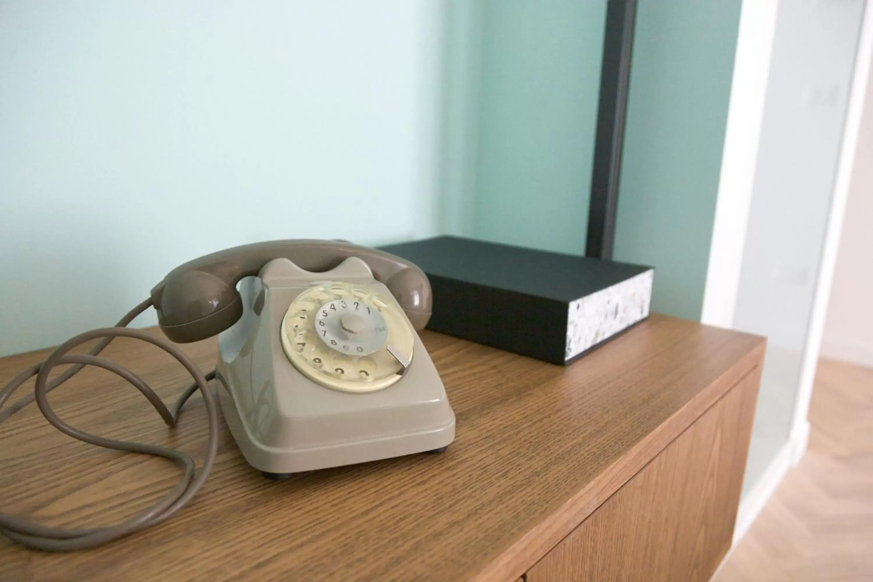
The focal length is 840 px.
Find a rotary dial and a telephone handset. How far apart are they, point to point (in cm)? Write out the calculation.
Rotary dial: at (347, 337), depth ≈ 63.1 cm
Telephone handset: at (219, 277), depth ≈ 64.8 cm
Gap in the image plane ≈ 11.1 cm
Depth gap = 64.8 - 63.1 = 1.7 cm
Total distance = √(gap in the image plane² + depth gap²) = √(11.1² + 1.7²) = 11.2 cm
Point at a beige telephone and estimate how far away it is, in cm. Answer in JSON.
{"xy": [314, 351], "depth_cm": 62.0}
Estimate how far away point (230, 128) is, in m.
0.882
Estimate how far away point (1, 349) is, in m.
0.761
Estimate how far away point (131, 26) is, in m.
0.781
